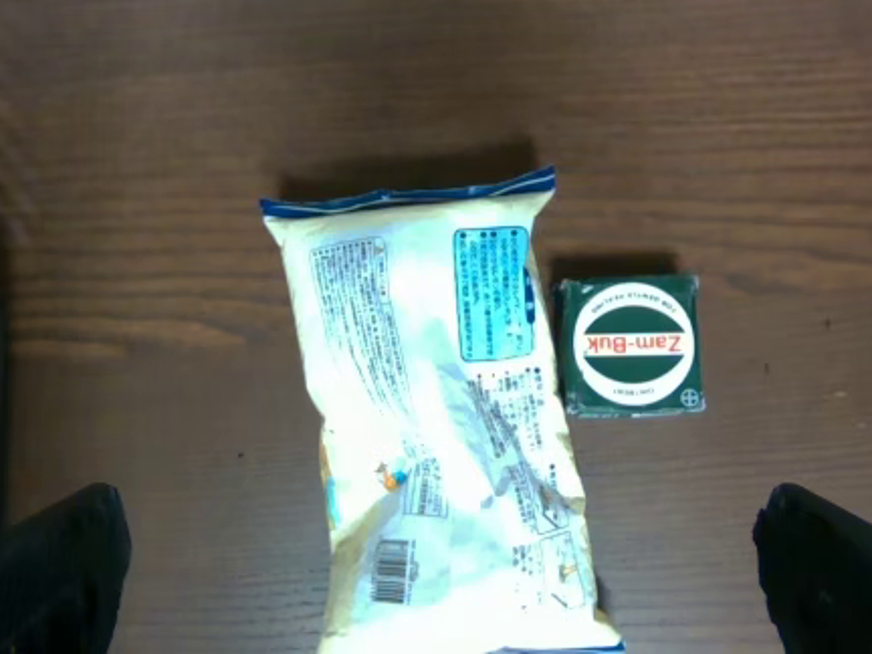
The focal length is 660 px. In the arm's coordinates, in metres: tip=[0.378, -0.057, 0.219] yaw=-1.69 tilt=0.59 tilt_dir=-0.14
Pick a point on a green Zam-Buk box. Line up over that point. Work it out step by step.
Green Zam-Buk box: pixel (630, 334)
Where the gripper would land: (427, 429)
Offset right in the picture ≈ 0.092 m
Offset up in the picture ≈ 0.042 m
Picture right, in the arm's axes = (cos(yaw), sin(yaw)) = (cos(-1.69), sin(-1.69)) = (-0.119, -0.993)
Picture up, in the arm's axes = (-sin(yaw), cos(yaw)) = (0.993, -0.119)
Move = offset right × picture right + offset up × picture up = 0.092 × (-0.119, -0.993) + 0.042 × (0.993, -0.119) = (0.031, -0.096) m
New position = tip + move = (0.378, -0.057) + (0.031, -0.096) = (0.409, -0.153) m
Distance to move = √(0.031² + (-0.096)²) = 0.101 m
Lined up before moving (within 0.02 m)? 0.101 ≥ 0.02, so no
